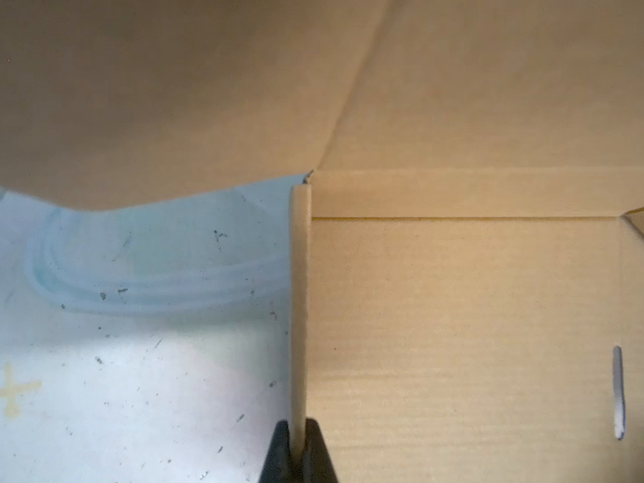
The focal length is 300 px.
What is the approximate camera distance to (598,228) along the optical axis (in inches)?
6.07

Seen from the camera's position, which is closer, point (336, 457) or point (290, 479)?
point (290, 479)

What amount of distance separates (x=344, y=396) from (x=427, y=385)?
0.123ft

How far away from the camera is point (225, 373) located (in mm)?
152

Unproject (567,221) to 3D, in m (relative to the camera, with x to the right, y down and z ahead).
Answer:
(0.113, -0.008, 0.153)

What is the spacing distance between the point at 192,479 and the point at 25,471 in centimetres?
7.8

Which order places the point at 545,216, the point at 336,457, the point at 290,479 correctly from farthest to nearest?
the point at 545,216 > the point at 336,457 > the point at 290,479

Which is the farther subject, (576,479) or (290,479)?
(576,479)

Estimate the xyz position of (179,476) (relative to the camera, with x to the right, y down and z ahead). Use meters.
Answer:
(-0.072, 0.111, 0.141)

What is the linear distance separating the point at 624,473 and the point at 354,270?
0.498ft

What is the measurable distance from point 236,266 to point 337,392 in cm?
7.8

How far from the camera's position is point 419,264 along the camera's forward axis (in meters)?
0.14

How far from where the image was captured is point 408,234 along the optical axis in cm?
14.0

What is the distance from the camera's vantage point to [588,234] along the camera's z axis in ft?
0.50

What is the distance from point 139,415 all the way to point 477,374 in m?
0.16

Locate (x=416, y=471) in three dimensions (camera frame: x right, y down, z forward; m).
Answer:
(0.041, 0.095, 0.133)

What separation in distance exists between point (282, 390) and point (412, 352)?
7.1cm

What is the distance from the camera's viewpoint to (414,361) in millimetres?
136

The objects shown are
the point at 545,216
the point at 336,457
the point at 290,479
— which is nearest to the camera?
the point at 290,479

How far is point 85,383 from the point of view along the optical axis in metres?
0.14

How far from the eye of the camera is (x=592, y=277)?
0.15 m

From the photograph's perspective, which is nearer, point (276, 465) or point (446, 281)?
point (276, 465)

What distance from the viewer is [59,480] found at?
128 millimetres
